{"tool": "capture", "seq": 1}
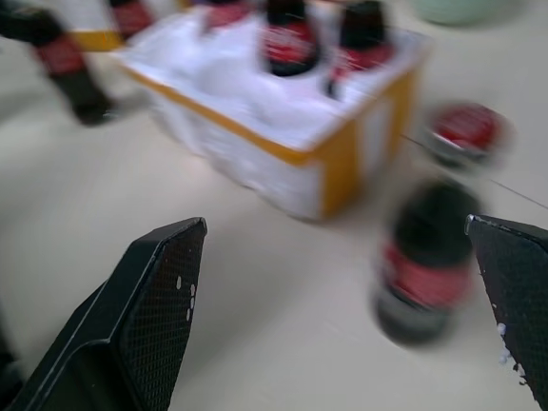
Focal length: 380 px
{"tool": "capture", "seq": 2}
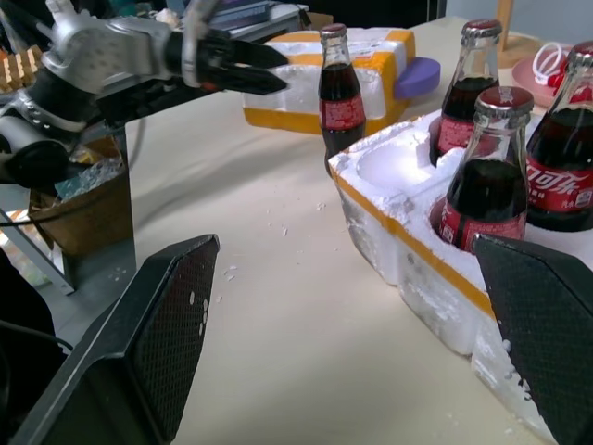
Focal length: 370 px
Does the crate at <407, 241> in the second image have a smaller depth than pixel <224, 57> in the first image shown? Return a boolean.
true

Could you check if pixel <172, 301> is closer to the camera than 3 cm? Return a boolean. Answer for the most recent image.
false

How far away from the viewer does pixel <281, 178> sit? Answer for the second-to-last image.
approx. 28.0 cm

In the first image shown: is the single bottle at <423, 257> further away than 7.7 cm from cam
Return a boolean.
true

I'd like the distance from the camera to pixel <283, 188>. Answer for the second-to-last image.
approx. 28.7 cm

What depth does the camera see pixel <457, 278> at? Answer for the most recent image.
approx. 21.3 cm

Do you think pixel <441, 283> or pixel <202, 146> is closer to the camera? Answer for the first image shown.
pixel <441, 283>

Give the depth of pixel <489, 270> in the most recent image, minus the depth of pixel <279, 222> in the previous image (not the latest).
-24.4 cm

